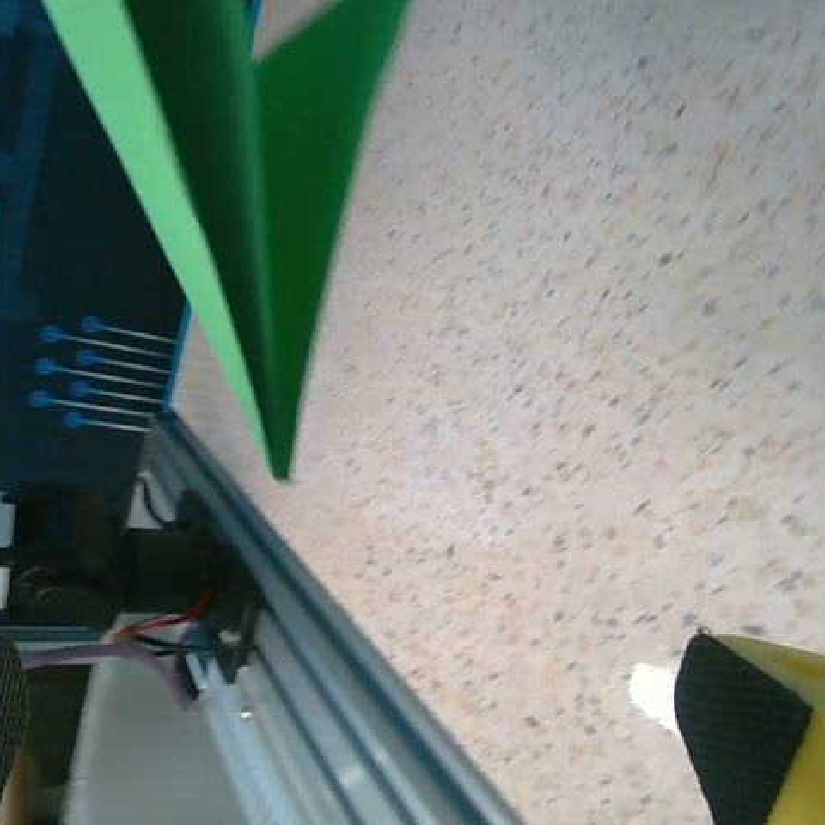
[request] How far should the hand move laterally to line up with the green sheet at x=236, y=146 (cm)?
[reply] Left 1.6 cm
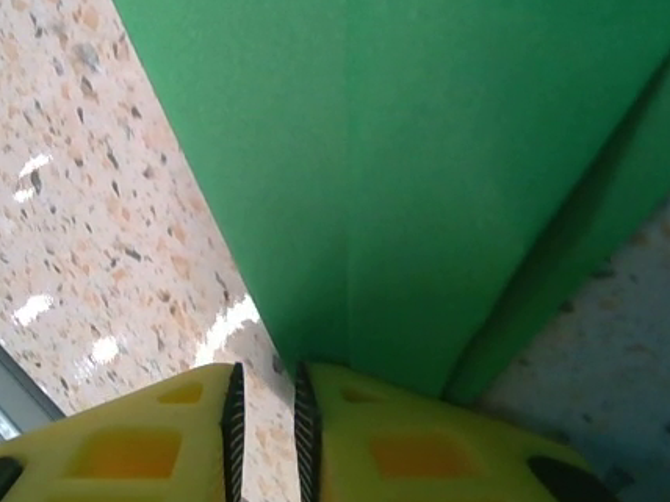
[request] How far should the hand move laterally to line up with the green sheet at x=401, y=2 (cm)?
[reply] Right 1.3 cm
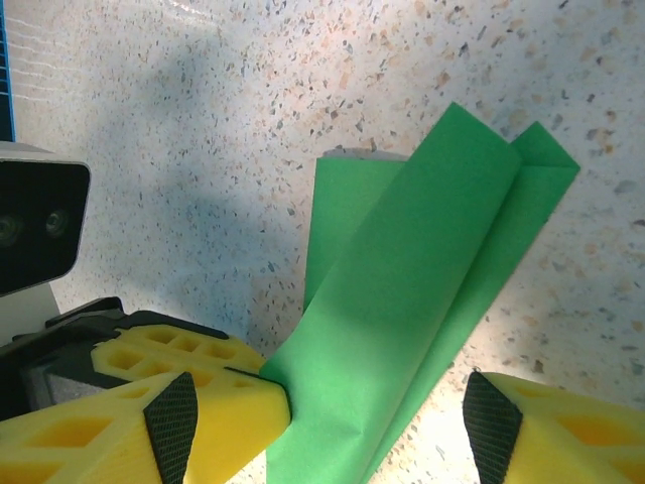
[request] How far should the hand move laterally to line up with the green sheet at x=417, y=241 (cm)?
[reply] Right 2.2 cm
